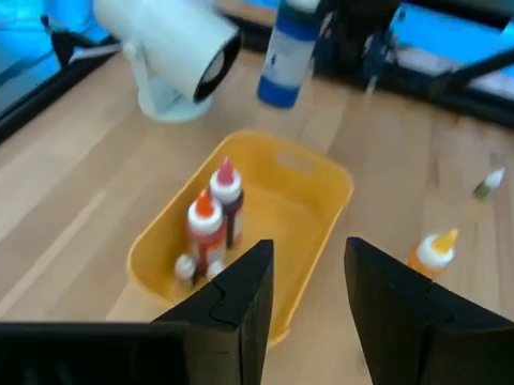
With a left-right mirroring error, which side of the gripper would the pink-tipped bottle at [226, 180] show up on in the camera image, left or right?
right
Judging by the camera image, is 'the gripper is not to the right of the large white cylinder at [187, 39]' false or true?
false
